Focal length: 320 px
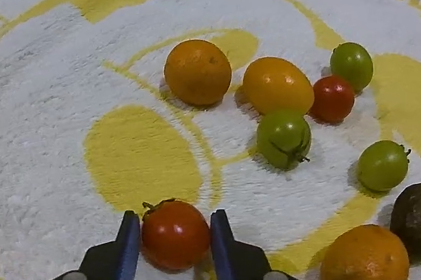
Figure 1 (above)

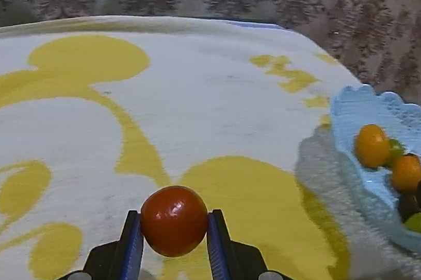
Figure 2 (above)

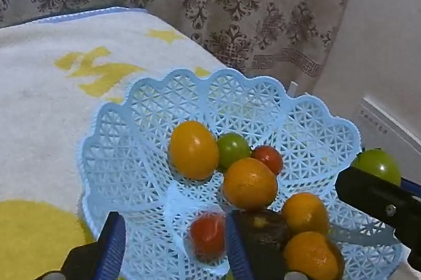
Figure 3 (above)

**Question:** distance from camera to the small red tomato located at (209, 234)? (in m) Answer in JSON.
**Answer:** {"answer_m": 0.182}

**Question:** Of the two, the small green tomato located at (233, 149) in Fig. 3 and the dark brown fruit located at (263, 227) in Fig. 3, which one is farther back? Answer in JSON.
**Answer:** {"answer": "small green tomato"}

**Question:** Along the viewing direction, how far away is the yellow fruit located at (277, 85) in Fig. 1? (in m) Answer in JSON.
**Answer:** {"answer_m": 0.165}

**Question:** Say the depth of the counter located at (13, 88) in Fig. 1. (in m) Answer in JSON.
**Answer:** {"answer_m": 0.187}

